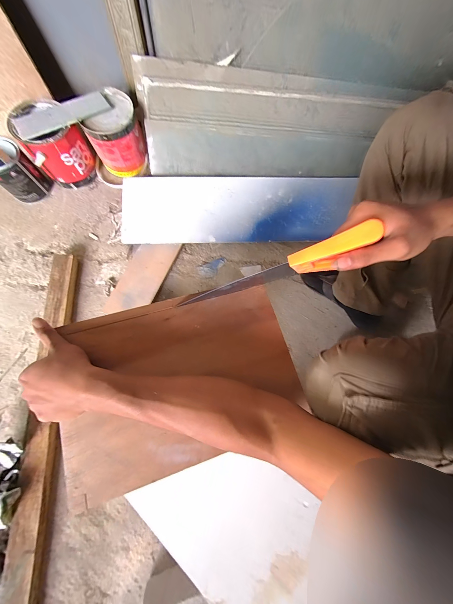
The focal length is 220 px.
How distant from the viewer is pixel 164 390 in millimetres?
268

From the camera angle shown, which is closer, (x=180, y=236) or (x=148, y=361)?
(x=148, y=361)

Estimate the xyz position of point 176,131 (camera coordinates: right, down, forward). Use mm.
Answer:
(-149, -508, 643)

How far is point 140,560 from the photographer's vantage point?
0.48 meters

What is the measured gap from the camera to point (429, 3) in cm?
52.7

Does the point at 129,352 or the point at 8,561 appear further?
the point at 8,561

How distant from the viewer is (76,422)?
289 mm

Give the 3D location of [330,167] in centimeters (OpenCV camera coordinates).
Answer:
(35.6, -46.1, 74.2)

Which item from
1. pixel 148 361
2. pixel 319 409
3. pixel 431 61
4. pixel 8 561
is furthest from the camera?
pixel 431 61

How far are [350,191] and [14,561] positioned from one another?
4.241 ft

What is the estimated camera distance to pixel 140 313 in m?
0.34

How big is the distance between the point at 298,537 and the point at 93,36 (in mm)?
1132

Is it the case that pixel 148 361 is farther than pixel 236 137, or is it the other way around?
pixel 236 137

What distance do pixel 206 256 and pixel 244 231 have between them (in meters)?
0.14

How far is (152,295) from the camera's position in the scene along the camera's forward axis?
24.63 inches

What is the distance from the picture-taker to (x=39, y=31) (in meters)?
0.54

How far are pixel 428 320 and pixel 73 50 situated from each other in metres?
1.31

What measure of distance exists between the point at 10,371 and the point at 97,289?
0.29 meters

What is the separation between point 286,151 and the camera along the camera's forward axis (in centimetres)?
70.8

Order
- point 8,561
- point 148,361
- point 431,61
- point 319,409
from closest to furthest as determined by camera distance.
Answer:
1. point 319,409
2. point 148,361
3. point 8,561
4. point 431,61

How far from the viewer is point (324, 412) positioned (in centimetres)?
25.2

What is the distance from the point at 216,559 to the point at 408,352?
36.3cm

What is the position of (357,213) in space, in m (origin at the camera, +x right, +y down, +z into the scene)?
(0.146, -0.100, 0.243)
